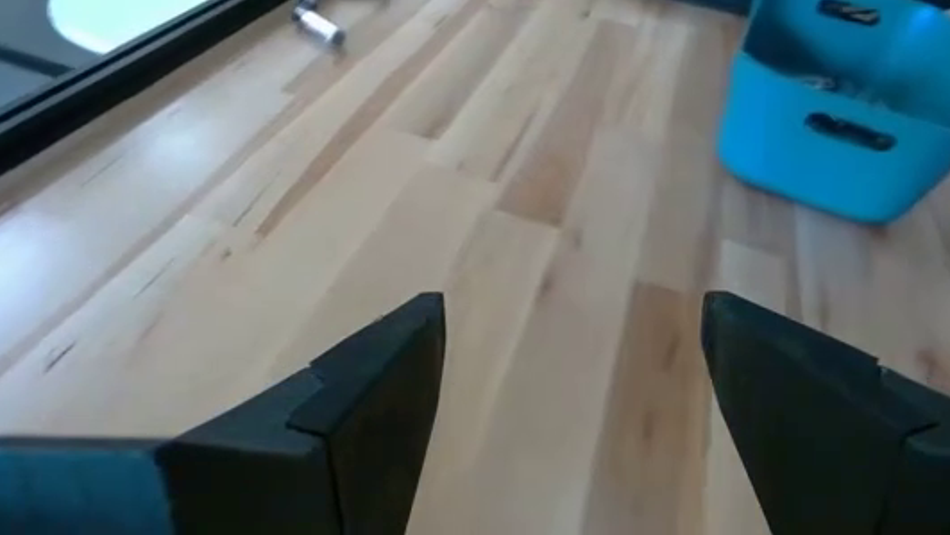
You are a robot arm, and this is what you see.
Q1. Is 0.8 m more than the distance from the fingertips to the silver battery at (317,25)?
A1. Yes

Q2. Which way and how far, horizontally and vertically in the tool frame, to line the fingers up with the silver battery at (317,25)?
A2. Move the gripper 17.0 cm to the left and 4.4 cm up.

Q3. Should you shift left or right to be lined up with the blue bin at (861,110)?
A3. Should be right.

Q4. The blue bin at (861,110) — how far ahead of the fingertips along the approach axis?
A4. Around 20.7 cm to go.

